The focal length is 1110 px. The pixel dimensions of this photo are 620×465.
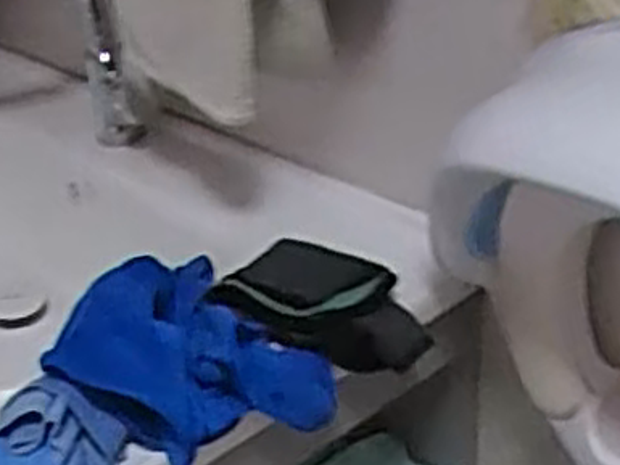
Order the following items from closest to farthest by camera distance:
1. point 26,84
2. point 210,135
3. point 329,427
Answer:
point 329,427 → point 210,135 → point 26,84

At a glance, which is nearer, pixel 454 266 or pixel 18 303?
pixel 454 266

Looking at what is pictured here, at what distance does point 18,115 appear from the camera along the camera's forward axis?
1.299 metres

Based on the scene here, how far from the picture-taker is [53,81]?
1.300 meters

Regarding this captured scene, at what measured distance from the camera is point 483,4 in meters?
0.928

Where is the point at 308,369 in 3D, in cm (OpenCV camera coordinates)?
(-0.2, 9.9, 80.1)

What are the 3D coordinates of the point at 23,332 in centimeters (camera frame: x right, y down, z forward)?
(-29.6, 10.2, 112.4)

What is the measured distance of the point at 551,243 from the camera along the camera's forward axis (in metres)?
0.832

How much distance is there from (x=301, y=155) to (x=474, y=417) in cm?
30.1

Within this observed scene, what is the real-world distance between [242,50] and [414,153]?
0.718 ft

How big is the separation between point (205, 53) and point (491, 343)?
1.209ft

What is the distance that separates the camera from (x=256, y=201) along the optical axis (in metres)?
1.127

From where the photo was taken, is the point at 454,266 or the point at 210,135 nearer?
the point at 454,266

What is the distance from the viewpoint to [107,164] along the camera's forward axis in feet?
3.818

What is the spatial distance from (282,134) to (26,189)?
0.998 feet

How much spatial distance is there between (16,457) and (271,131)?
471mm

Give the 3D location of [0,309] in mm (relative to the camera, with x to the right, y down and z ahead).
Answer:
(-326, 80, 1145)

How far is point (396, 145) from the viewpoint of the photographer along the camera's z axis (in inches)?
42.16

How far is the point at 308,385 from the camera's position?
0.804 m

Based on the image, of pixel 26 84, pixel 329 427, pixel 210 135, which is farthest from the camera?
pixel 26 84

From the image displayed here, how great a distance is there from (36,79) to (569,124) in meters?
0.790

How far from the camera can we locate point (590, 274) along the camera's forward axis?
33.44 inches
